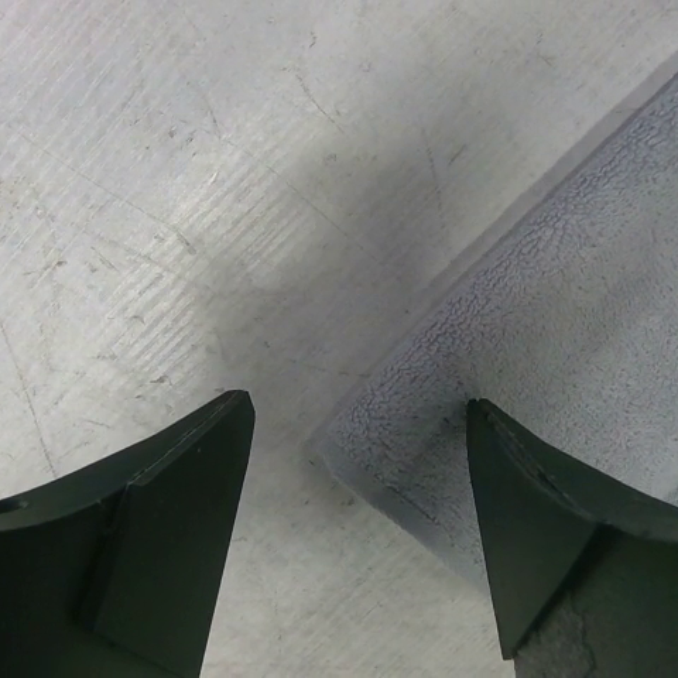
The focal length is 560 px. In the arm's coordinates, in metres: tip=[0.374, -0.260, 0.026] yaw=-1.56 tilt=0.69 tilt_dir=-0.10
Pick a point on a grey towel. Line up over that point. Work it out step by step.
Grey towel: pixel (647, 321)
Where the gripper would land: (355, 397)
Offset right in the image ~ 0.086 m
Offset up in the image ~ 0.021 m
Image right, in the arm's axes = (cos(yaw), sin(yaw)) = (cos(-1.56), sin(-1.56)) = (0.011, -1.000)
Image up, in the arm's axes = (-sin(yaw), cos(yaw)) = (1.000, 0.011)
Move = offset right * image right + offset up * image up = 0.086 * (0.011, -1.000) + 0.021 * (1.000, 0.011) = (0.022, -0.086) m
Target = tip + move = (0.374, -0.260) + (0.022, -0.086) = (0.396, -0.346) m
Distance to move = sqrt(0.022**2 + (-0.086)**2) = 0.089 m
Lined up before moving (within 0.02 m)? 0.089 >= 0.02, so no
